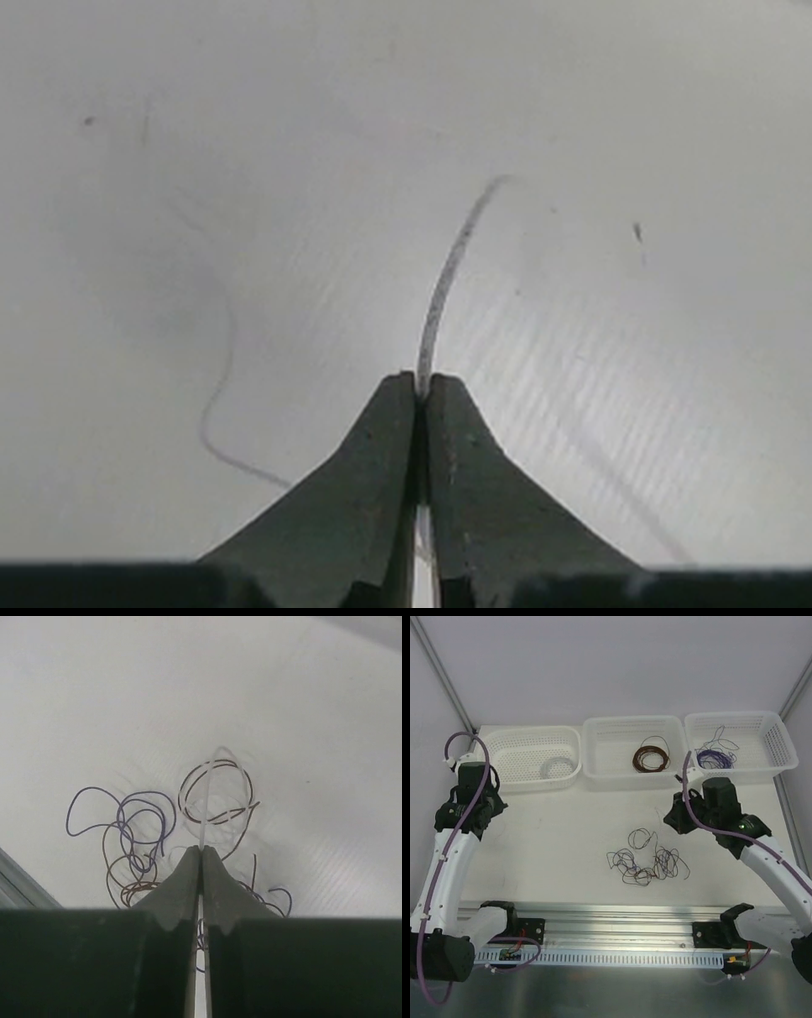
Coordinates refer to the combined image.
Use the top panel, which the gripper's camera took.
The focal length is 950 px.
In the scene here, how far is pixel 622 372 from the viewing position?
14.22 inches

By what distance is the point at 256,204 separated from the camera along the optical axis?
348 millimetres

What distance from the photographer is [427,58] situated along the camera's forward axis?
349 millimetres

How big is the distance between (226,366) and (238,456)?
34mm

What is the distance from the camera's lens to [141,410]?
350 mm

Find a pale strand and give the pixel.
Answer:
(464,235)

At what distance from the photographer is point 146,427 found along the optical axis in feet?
1.150

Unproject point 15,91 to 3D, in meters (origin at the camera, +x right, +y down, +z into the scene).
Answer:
(-0.142, -0.077, 0.341)

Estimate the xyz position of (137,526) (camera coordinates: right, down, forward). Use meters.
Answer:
(-0.101, 0.083, 0.353)

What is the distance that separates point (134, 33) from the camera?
34.2 centimetres

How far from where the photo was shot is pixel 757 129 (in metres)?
0.360

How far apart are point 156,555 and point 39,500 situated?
47mm

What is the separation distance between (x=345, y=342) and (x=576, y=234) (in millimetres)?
95

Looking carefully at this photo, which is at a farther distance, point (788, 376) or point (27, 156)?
point (788, 376)

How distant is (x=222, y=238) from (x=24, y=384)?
0.291 ft

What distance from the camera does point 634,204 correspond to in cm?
35.8
